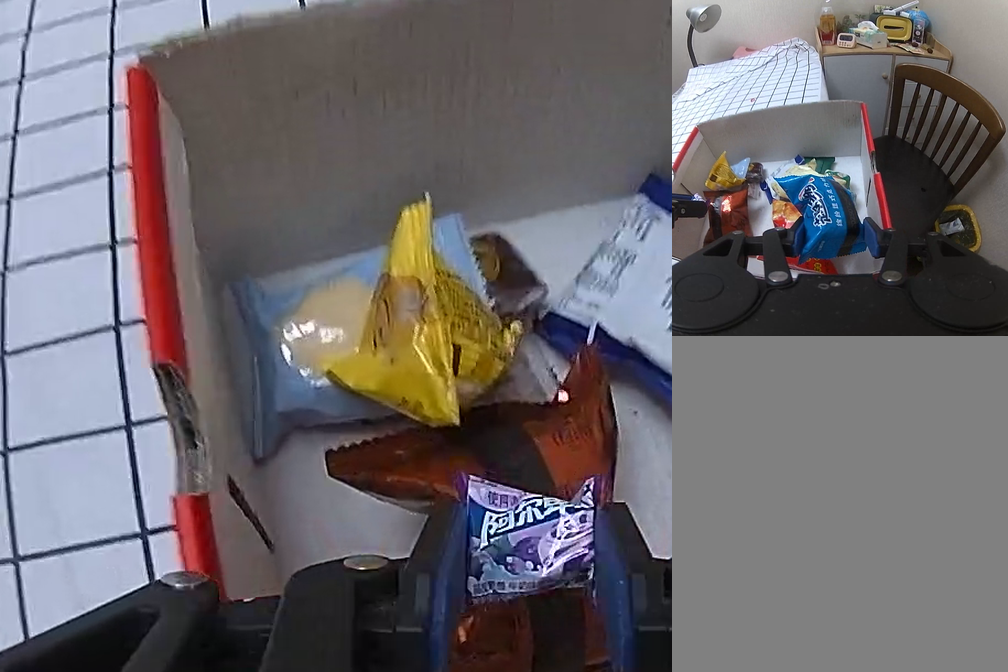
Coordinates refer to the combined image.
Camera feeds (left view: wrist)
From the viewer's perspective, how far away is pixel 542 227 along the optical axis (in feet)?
0.98

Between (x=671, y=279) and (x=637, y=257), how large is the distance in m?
0.02

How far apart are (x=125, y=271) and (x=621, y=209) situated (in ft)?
0.63

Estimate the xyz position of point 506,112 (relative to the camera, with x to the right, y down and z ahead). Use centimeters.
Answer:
(5.3, -7.2, 25.5)

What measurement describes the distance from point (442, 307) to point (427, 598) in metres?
0.11

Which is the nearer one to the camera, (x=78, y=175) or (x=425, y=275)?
(x=425, y=275)

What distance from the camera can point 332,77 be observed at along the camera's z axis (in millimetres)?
229

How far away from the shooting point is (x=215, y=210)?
0.867 feet

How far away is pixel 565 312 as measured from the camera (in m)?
0.27

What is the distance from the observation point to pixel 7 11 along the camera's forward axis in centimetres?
40.2

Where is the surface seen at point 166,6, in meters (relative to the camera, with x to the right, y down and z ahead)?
(-0.091, -0.161, 0.387)

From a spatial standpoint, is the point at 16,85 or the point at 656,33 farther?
the point at 16,85

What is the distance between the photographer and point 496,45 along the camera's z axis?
0.758 feet

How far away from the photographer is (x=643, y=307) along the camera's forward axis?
255 millimetres

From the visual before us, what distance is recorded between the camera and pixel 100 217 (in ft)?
1.06

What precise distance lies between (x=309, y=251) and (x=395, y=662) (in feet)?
0.68

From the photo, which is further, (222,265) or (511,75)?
(222,265)
